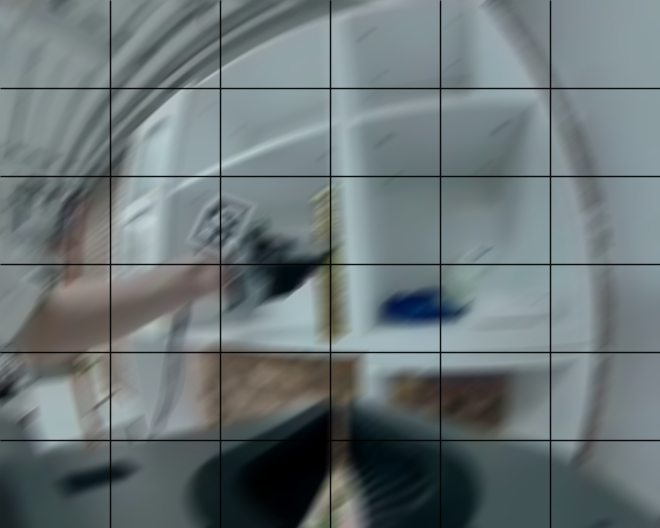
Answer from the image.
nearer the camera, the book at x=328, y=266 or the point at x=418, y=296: the book at x=328, y=266
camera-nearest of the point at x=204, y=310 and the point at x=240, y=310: the point at x=240, y=310
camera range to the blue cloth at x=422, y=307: 31.0 cm
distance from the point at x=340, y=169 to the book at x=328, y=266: 13.7 cm
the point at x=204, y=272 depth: 30.9 cm
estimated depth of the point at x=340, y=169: 30.7 cm
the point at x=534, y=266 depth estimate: 28.2 cm
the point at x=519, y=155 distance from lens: 29.3 cm
